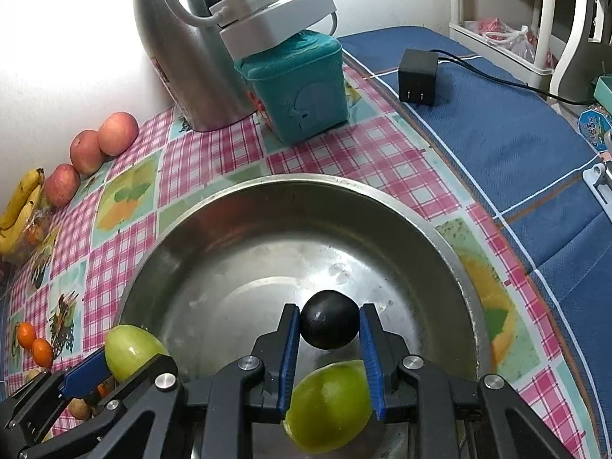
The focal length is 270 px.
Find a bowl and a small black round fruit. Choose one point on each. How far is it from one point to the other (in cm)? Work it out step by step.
Bowl: pixel (248, 199), depth ≈ 18.2 cm
Small black round fruit: pixel (330, 320), depth ≈ 11.6 cm
Difference in the image plane ≈ 8.5 cm
Depth difference = 18.2 − 11.6 = 6.6 cm
Straight-line distance = √(difference in the image plane² + depth difference²) = √(8.5² + 6.6²) = 10.8 cm
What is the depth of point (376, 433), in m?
0.12
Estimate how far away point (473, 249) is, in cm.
16.2
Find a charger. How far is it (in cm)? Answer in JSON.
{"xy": [418, 77], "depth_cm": 21.4}
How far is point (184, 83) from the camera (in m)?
0.23
